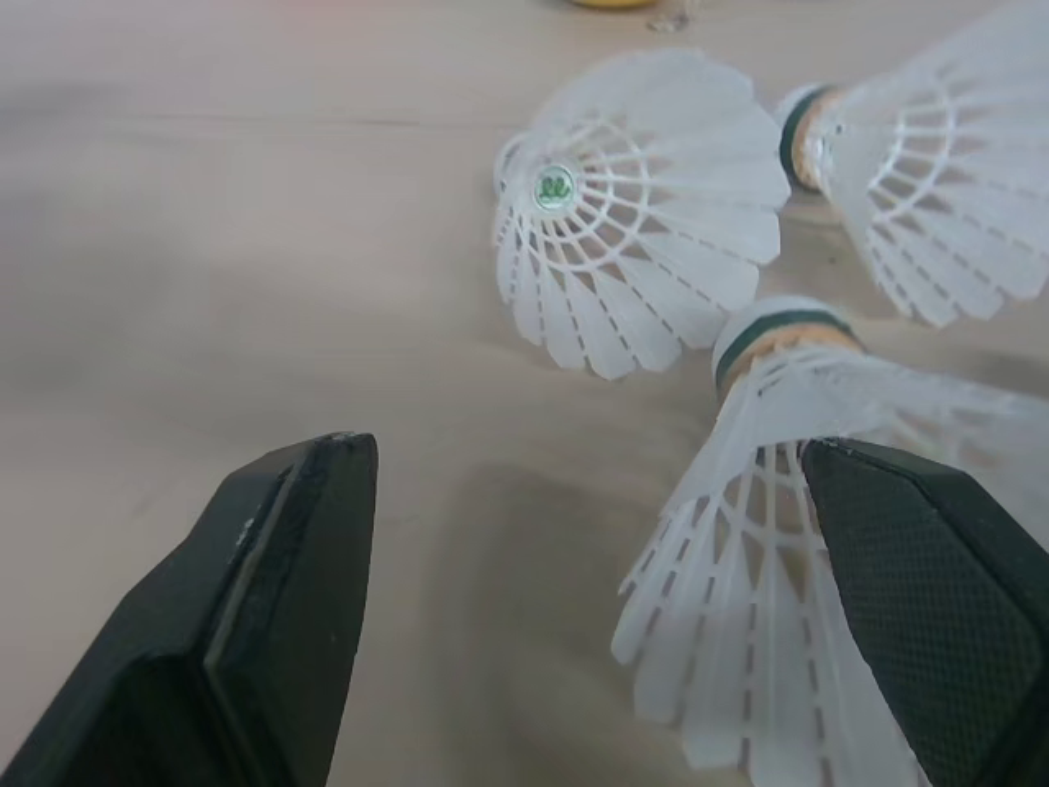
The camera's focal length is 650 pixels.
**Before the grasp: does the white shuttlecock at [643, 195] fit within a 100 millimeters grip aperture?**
Yes.

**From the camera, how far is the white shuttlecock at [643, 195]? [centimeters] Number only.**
15.2

